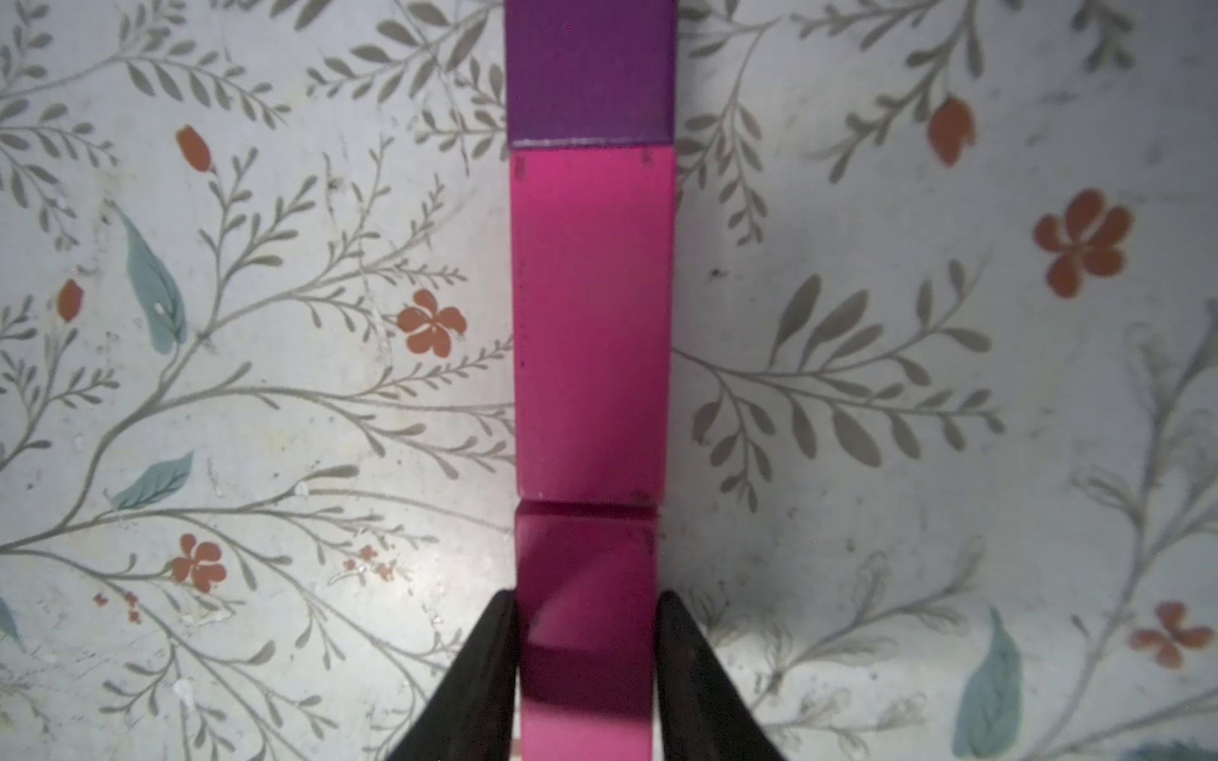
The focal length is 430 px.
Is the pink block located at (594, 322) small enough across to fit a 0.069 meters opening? Yes
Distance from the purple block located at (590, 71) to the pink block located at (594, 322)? Roughly 0.038 meters
